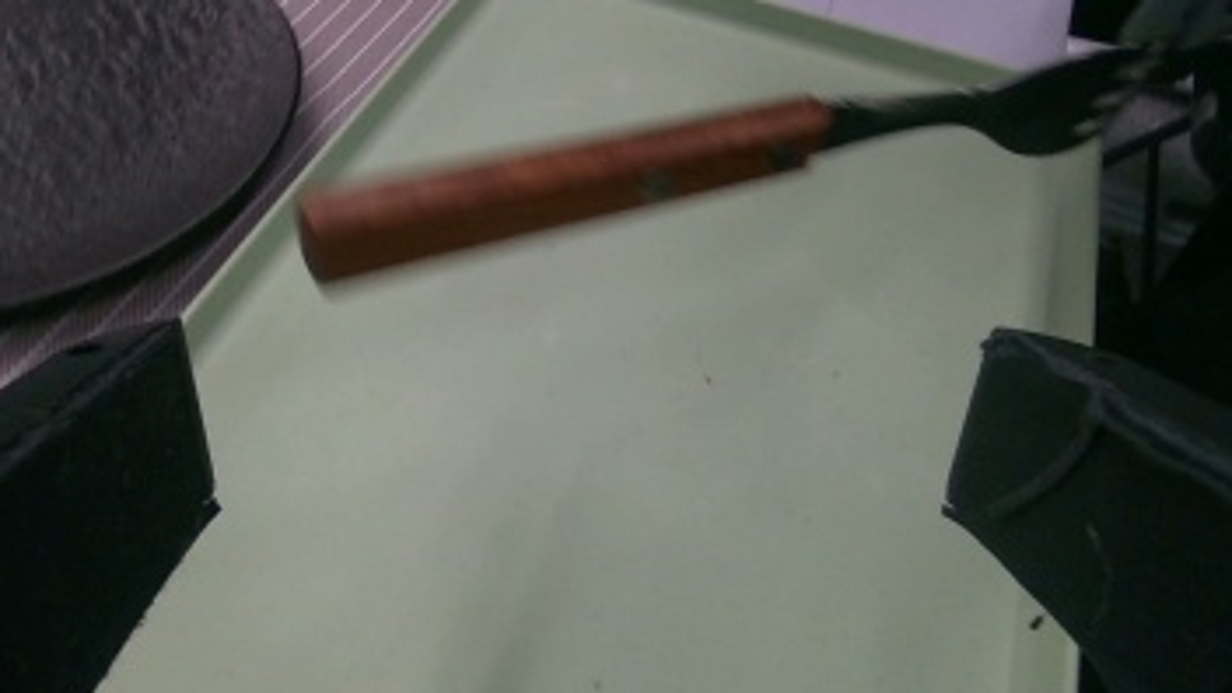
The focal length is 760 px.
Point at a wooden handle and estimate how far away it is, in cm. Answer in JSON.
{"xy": [386, 222], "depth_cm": 12.0}
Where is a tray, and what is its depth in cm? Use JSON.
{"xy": [582, 600], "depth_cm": 20.3}
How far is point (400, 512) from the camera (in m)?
0.214
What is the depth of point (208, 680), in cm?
18.9
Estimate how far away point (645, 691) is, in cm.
19.1
